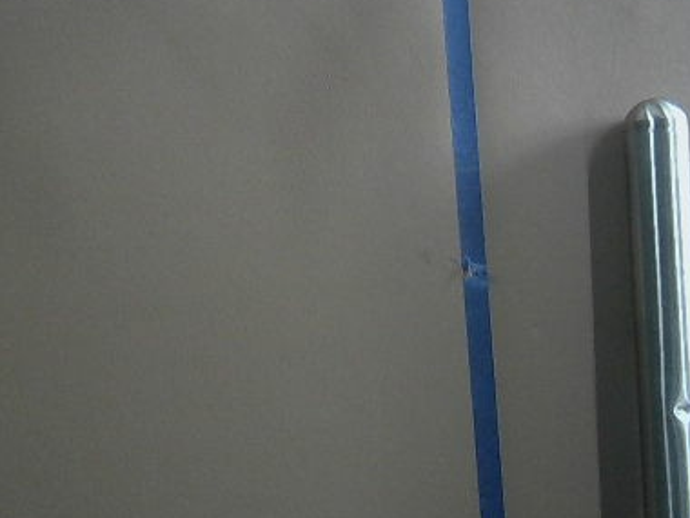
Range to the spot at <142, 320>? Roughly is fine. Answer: About 0.34 m
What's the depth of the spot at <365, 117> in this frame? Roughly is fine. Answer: About 0.33 m
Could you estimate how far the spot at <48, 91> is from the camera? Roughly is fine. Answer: About 0.34 m
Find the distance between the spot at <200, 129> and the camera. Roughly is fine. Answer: About 0.34 m
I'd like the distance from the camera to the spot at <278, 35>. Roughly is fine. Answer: About 0.33 m
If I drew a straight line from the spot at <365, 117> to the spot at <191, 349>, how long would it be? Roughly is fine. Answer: About 0.12 m
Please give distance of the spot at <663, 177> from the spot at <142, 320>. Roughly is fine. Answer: About 0.21 m
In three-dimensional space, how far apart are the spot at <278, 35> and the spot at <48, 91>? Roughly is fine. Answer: About 0.09 m
